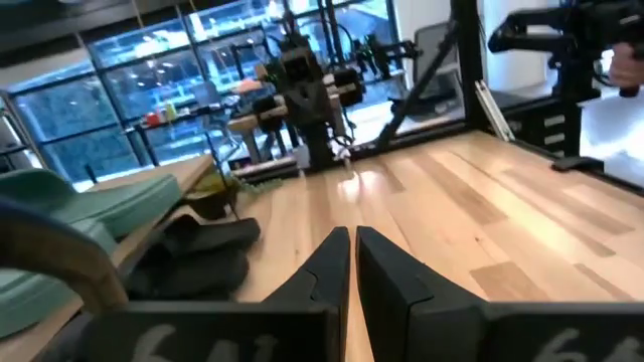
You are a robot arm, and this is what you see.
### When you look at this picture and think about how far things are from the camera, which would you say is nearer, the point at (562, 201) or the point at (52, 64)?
The point at (562, 201).

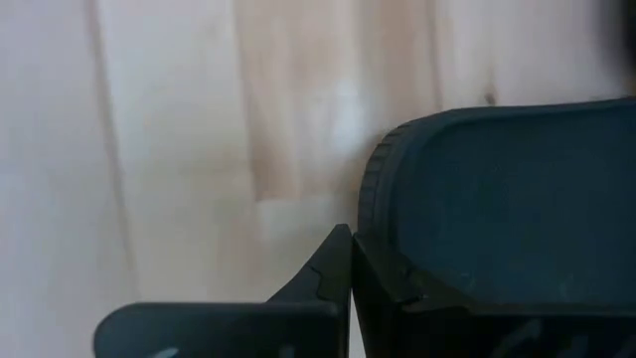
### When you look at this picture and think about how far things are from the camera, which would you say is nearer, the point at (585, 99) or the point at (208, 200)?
The point at (208, 200).

